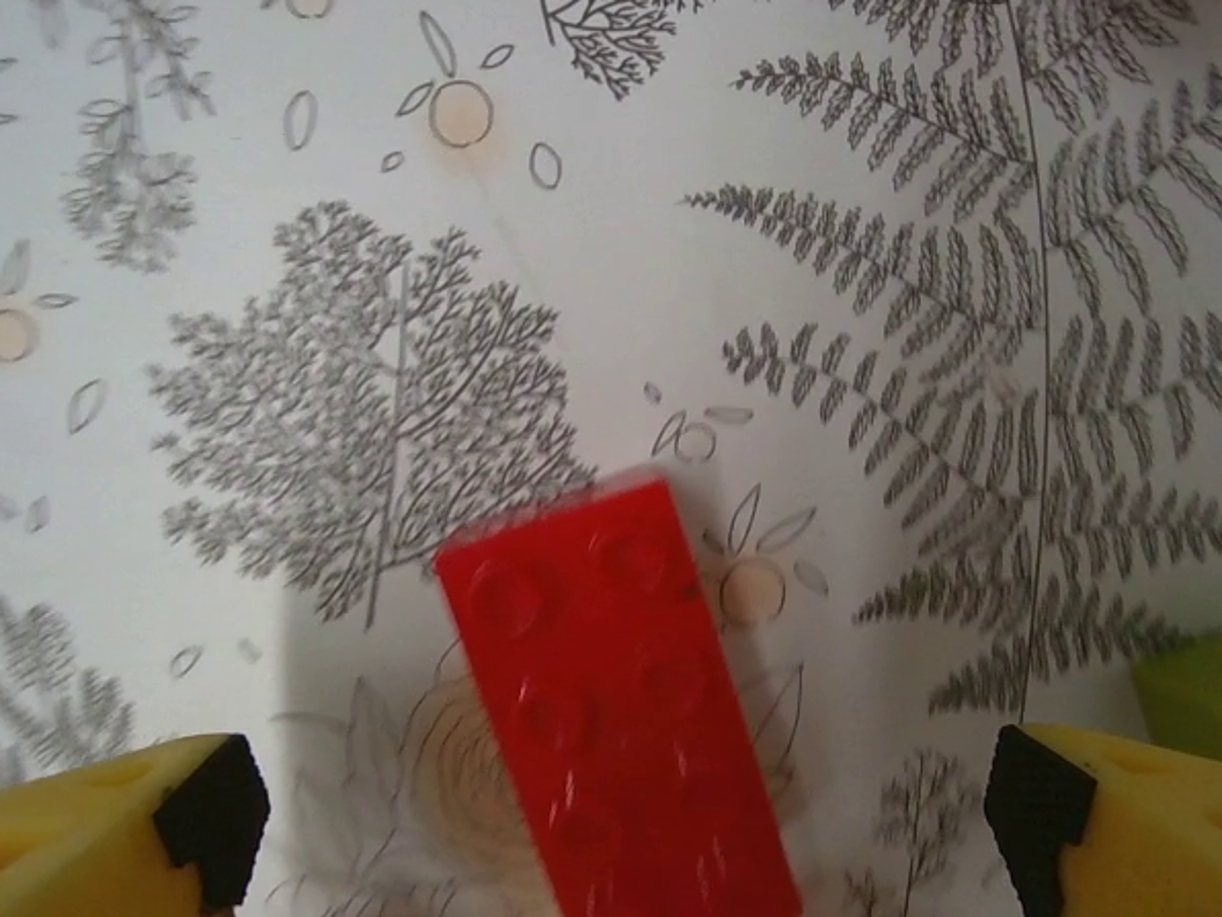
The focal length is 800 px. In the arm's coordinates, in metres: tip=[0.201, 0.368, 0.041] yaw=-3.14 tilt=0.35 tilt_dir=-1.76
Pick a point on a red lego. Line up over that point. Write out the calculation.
Red lego: at (624, 731)
Spot straight below the gripper: (622, 733)
Error right in the picture ≈ 0.000 m
Error up in the picture ≈ 0.000 m
Picture right, in the arm's axes = (cos(yaw), sin(yaw)) = (cos(-3.14), sin(-3.14)) = (-1.000, -0.002)
Picture up, in the arm's axes = (-sin(yaw), cos(yaw)) = (0.002, -1.000)
Move = error right * picture right + error up * picture up = 0.000 * (-1.000, -0.002) + 0.000 * (0.002, -1.000) = (0.000, 0.000) m
Target = tip + move = (0.201, 0.368) + (0.000, 0.000) = (0.201, 0.368) m
Distance to move = sqrt(0.000^2 + 0.000^2) = 0.000 m
Lined up before the move (within 0.02 m)? 0.000 < 0.02, so yes
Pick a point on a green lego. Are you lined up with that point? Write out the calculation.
Green lego: at (1212, 692)
Spot straight below the gripper: (622, 733)
Error right in the picture ≈ 0.085 m
Error up in the picture ≈ 0.000 m
Picture right, in the arm's axes = (cos(yaw), sin(yaw)) = (cos(-3.14), sin(-3.14)) = (-1.000, -0.002)
Picture up, in the arm's axes = (-sin(yaw), cos(yaw)) = (0.002, -1.000)
Move = error right * picture right + error up * picture up = 0.085 * (-1.000, -0.002) + 0.000 * (0.002, -1.000) = (-0.085, 0.000) m
Target = tip + move = (0.201, 0.368) + (-0.085, 0.000) = (0.116, 0.368) m
Distance to move = sqrt((-0.085)^2 + 0.000^2) = 0.085 m
Lined up (within 0.02 m)? 0.085 >= 0.02, so no
